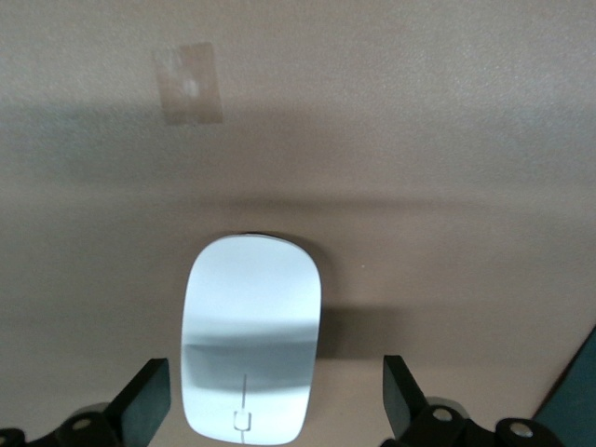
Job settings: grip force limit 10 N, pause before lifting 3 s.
[request] how far away is pixel (27, 128) from the camera in this shot
Report lengths in millimetres.
[reply] 149 mm
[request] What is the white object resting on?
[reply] The white mouse is resting on a plain beige surface.
[request] From where this photo was taken, how far away is the white oval mouse at (251, 335) (millimetres)?
[reply] 158 mm
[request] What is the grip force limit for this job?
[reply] The grip force limit is 10 N.
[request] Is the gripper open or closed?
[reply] It is open.
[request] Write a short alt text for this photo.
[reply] A white computer mouse lies on a beige surface near the open black jaws of a gripper.
